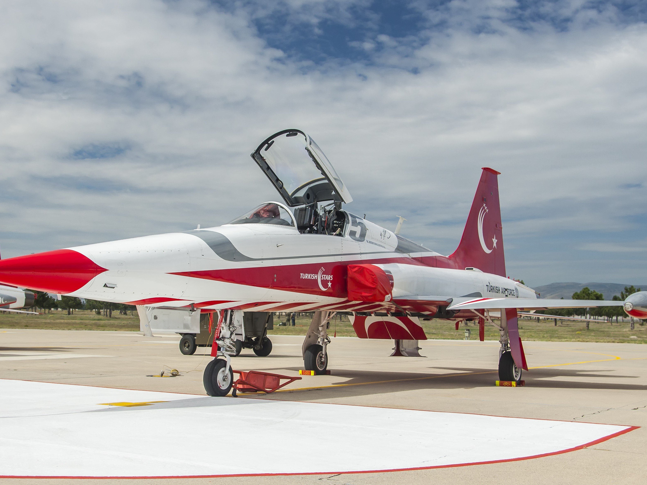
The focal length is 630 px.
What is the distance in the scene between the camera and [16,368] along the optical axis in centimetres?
1502

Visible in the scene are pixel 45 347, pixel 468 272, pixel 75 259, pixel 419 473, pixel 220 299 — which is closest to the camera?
pixel 419 473

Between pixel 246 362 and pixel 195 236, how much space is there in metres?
10.1

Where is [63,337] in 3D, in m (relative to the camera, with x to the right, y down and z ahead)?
(-13.62, 4.96, 32.46)

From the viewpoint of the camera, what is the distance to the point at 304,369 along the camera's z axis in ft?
47.4

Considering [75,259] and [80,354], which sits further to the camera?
[80,354]

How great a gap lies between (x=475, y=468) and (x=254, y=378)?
18.9ft

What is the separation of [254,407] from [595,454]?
14.7 ft

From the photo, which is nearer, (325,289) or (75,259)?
(75,259)

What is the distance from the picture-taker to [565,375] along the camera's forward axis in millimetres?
15800

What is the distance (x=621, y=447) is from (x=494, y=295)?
28.1ft

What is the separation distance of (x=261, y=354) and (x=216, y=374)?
450 inches

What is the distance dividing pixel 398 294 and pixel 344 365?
6272 millimetres

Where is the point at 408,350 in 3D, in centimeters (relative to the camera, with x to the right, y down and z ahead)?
(191, 245, 1426)

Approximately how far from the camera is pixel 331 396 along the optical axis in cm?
1020

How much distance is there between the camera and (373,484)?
4.56m

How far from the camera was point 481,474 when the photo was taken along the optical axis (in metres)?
4.94

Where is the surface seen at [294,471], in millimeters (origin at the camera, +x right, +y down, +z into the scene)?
(-227, 1817, 4953)

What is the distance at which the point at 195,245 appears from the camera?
8672mm

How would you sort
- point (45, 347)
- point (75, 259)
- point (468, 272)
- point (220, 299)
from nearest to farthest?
point (75, 259) < point (220, 299) < point (468, 272) < point (45, 347)

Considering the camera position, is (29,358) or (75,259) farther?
(29,358)

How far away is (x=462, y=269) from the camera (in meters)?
15.8

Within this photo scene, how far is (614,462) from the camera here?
5495mm
